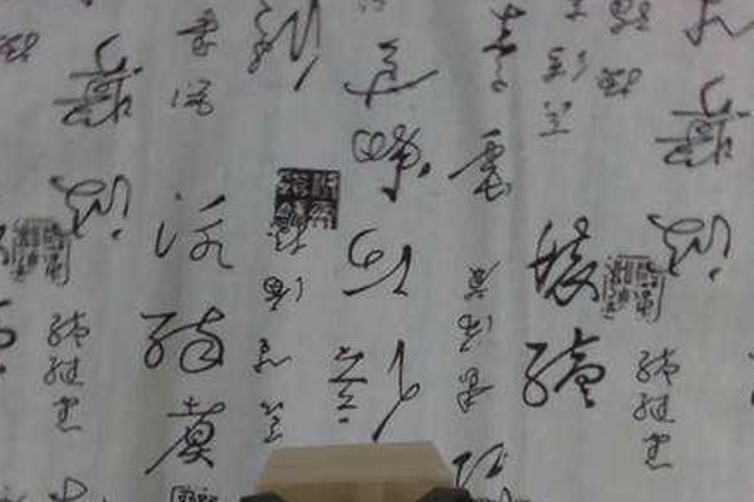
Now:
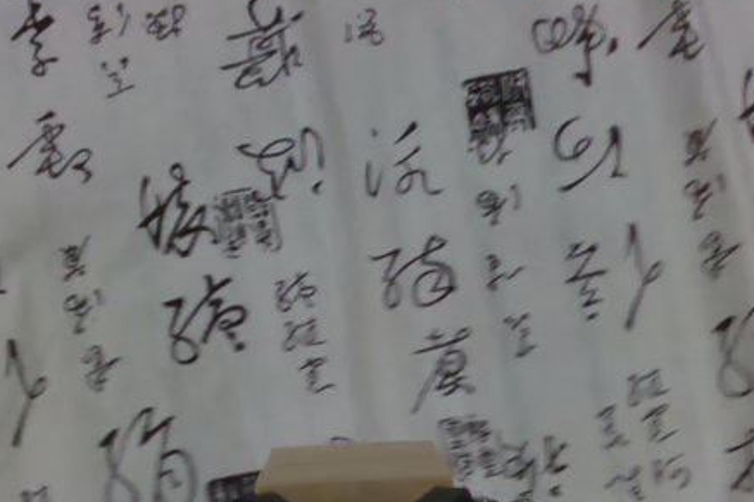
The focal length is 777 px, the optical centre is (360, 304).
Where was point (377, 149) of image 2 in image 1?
[178, 212]
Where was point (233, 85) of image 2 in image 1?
[62, 119]
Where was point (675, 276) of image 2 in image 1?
[429, 401]
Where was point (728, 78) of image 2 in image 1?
[528, 226]
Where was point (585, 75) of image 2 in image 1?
[392, 191]
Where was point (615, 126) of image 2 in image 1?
[408, 245]
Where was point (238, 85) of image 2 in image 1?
[66, 120]
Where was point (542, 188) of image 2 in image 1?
[327, 287]
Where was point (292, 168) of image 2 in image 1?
[97, 210]
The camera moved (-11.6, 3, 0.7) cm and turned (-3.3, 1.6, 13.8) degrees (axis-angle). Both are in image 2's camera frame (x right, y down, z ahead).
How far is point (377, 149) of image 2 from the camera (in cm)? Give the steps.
Match in image 1: (178, 212)
Lens distortion: small
With the camera's turn undone = (178, 212) rotated by (3.3, -1.6, -13.8) degrees = (131, 215)
Parallax in x = 131 − 377 = -246 px
Pixels from centre = 131 − 360 = -229 px
Depth = (focal length × move right − pixels from centre × move ahead) / parallax = (777 × (-11.6) − (-229) × 0.7) / (-246) = (-9013.2 − (-160.3)) / (-246) = -8852.9 / (-246) = 36.0 cm
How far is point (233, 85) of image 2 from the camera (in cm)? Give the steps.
Match in image 1: (62, 119)
Lens distortion: small
With the camera's turn undone = (62, 119) rotated by (3.3, -1.6, -13.8) degrees = (-9, 150)
Parallax in x = -9 − 233 = -242 px
Pixels from centre = -9 − 360 = -369 px
Depth = (focal length × move right − pixels from centre × move ahead) / parallax = (777 × (-11.6) − (-369) × 0.7) / (-242) = (-9013.2 − (-258.3)) / (-242) = -8754.9 / (-242) = 36.2 cm
